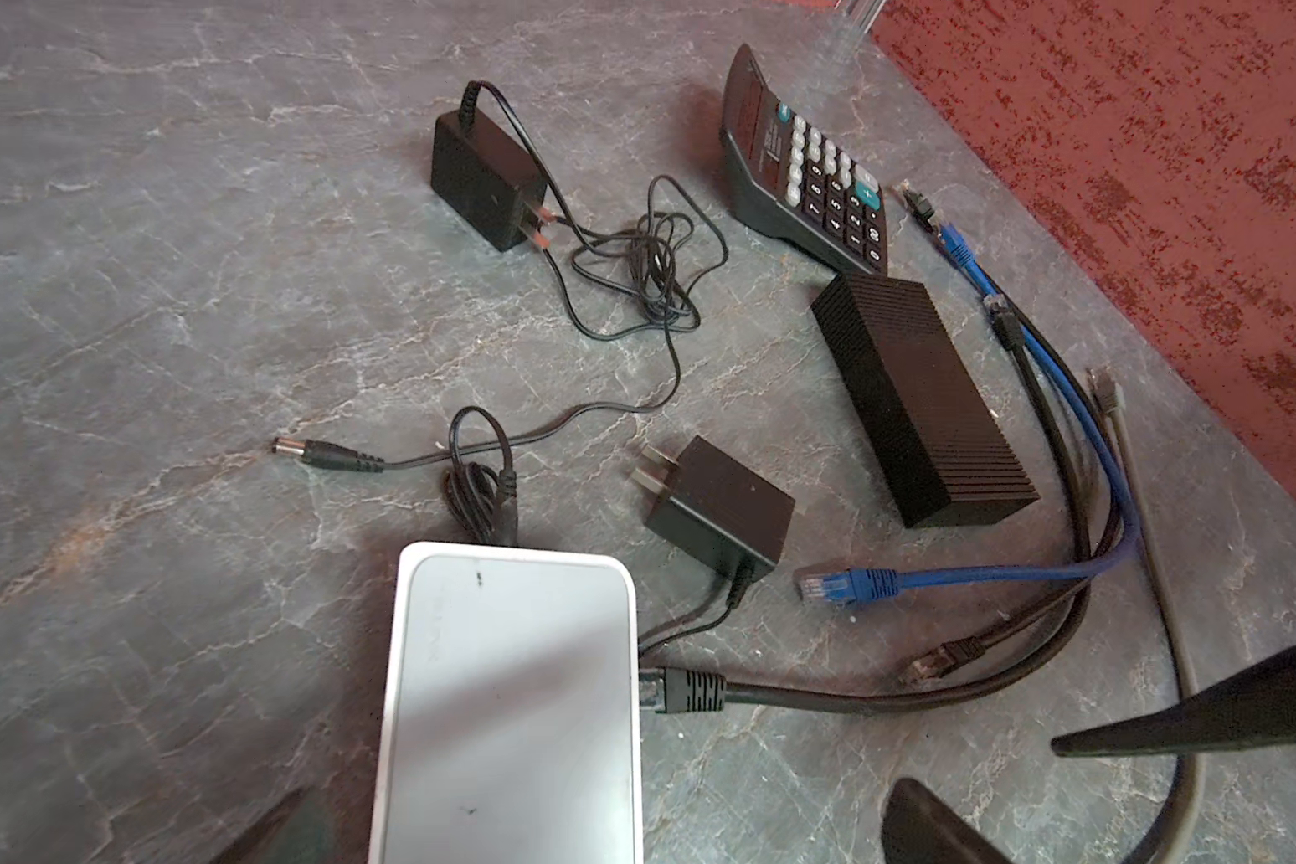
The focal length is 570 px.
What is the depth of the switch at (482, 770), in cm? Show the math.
Physical size ≈ 6.9 cm
Opposite edges: (377, 770), (640, 770)
Size in the image = 640 − 377 = 263 px
Depth = focal length × physical size / size in the image = 570 × 6.9 / 263 = 15.0 cm
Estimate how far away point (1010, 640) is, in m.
0.273
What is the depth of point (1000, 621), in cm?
27.8
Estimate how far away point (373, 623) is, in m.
0.182
